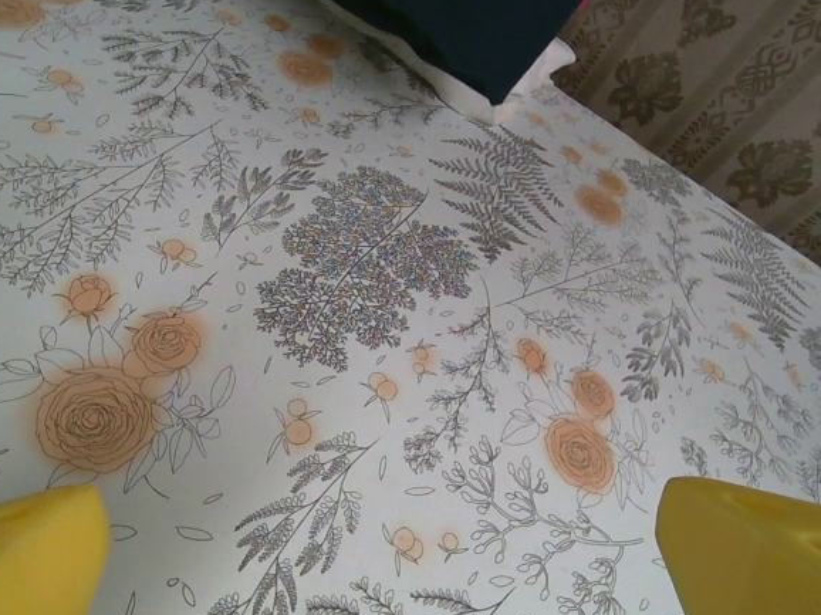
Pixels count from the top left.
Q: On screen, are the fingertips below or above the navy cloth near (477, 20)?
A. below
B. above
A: A
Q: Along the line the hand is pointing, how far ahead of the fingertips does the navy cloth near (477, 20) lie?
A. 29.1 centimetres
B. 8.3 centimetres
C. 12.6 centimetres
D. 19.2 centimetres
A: A
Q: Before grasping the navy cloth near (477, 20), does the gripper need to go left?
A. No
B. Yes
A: A
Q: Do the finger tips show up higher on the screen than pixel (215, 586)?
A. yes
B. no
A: A
